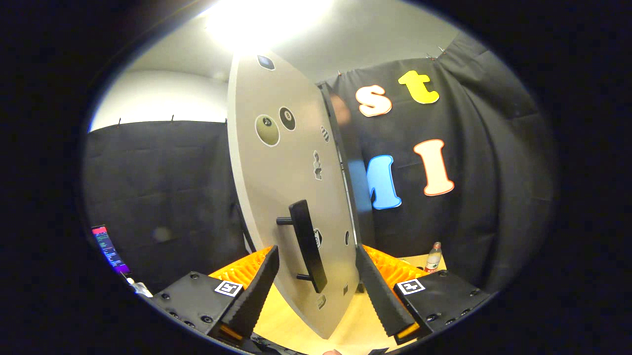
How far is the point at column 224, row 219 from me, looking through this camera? About 109.2 centimetres.
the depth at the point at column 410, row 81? About 61.7 centimetres.
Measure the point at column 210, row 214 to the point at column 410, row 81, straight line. About 167.8 centimetres.
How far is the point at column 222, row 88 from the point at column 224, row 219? About 212.7 centimetres.
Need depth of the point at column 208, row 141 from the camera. About 113.0 centimetres.
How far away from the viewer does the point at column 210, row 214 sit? About 100.8 centimetres.
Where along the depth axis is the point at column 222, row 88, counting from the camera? About 163.6 centimetres.
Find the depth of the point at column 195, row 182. About 97.5 centimetres.
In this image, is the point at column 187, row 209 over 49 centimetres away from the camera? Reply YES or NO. YES.
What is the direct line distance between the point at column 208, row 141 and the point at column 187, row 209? About 69.6 centimetres.
